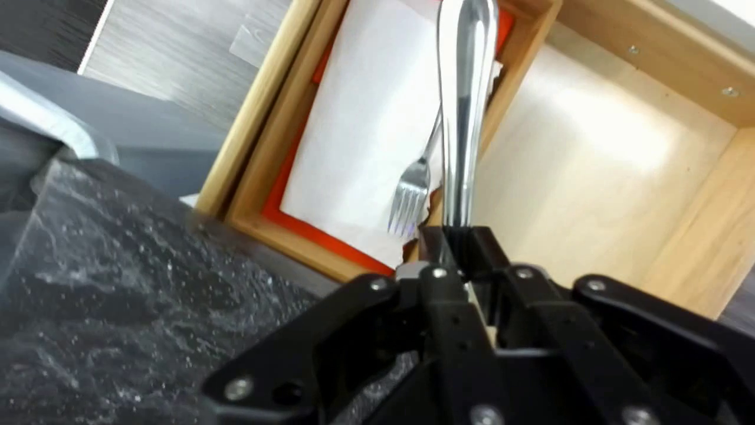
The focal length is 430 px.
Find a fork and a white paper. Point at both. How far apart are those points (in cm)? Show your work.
Fork: at (413, 183), depth ≈ 37.0 cm
White paper: at (354, 148), depth ≈ 36.5 cm
Offset across the image ≈ 5.8 cm
Depth offset = 37.0 − 36.5 = 0.5 cm
Total distance = √(offset across the image² + depth offset²) = √(5.8² + 0.5²) = 5.8 cm
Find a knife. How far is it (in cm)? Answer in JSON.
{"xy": [469, 118], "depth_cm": 16.7}
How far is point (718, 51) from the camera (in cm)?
30.0
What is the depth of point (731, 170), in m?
0.37
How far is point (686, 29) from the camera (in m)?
0.30
